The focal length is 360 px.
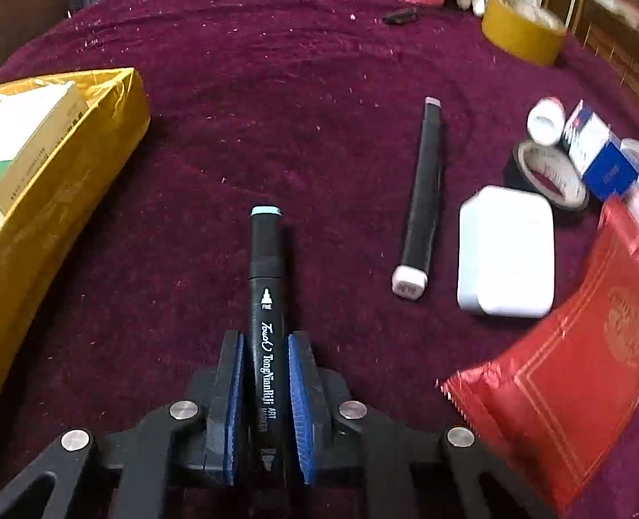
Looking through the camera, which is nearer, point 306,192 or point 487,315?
point 487,315

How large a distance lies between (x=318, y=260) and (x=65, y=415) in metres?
0.126

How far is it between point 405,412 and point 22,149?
20.9 cm

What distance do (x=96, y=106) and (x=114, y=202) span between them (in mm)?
53

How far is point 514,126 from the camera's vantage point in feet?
0.735

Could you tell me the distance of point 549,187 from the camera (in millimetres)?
190

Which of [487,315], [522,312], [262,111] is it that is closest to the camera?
[522,312]

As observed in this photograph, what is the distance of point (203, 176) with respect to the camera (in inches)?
6.95

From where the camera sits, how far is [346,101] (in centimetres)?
22.1

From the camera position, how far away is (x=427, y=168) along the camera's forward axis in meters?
0.172

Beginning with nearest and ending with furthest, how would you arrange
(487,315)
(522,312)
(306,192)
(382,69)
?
1. (522,312)
2. (487,315)
3. (306,192)
4. (382,69)

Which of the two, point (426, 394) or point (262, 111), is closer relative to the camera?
point (426, 394)

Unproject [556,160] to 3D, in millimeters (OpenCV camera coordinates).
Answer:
(156, -60, 185)

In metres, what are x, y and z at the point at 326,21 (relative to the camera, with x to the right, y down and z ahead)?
(0.017, -0.247, 0.310)

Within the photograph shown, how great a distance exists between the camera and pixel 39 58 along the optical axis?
285 millimetres

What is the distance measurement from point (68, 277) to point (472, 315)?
185 millimetres

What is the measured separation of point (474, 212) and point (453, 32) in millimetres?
314

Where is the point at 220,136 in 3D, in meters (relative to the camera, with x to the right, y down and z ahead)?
(-0.057, -0.073, 0.195)

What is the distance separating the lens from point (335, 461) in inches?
2.71

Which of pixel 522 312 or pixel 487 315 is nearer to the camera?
pixel 522 312

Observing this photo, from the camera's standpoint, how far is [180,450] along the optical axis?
0.066 m

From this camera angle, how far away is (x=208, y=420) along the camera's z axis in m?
0.074

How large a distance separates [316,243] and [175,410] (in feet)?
0.323
